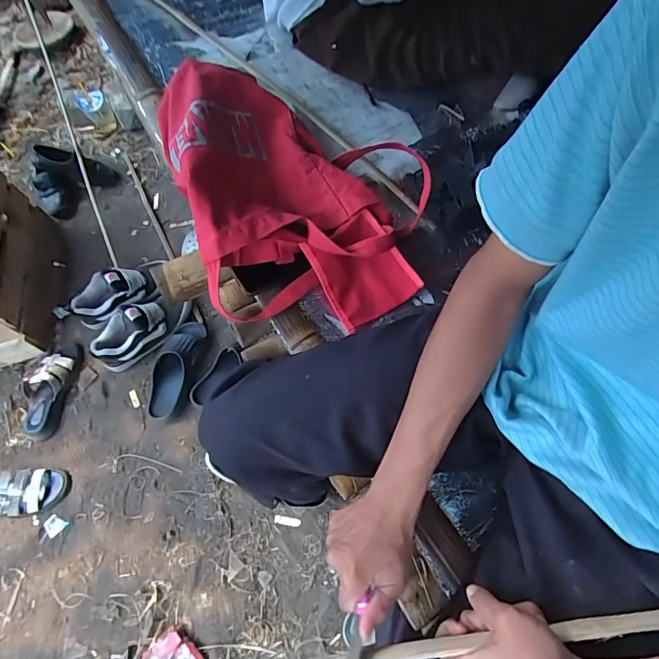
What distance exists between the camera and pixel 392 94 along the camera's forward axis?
782 millimetres

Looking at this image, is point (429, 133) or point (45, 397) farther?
point (45, 397)

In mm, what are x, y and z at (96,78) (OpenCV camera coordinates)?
(-908, -978, 1708)

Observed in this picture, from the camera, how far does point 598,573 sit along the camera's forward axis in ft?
1.28

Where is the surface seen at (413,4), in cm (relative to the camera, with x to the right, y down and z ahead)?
(12.2, -47.6, 64.2)

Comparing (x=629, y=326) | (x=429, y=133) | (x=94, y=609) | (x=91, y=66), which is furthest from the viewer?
(x=91, y=66)

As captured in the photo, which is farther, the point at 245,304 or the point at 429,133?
the point at 429,133

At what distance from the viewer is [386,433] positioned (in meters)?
0.46

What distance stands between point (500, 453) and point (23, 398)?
1175mm

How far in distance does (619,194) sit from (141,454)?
41.83 inches

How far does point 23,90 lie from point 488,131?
1840 millimetres

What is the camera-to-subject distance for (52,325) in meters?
1.21

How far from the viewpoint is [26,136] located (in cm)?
156.7

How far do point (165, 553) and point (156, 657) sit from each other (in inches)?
7.17

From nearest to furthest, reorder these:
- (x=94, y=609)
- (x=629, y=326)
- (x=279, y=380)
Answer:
1. (x=629, y=326)
2. (x=279, y=380)
3. (x=94, y=609)

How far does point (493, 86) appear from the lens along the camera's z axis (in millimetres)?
739

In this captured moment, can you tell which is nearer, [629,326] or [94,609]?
[629,326]

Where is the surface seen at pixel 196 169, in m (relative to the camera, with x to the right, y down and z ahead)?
(-0.164, -0.197, 0.539)

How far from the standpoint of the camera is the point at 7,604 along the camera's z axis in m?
0.93

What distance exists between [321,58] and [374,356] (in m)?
0.56

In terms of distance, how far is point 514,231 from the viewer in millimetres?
310

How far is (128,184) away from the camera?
1.44 meters

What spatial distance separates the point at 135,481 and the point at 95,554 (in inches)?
6.45
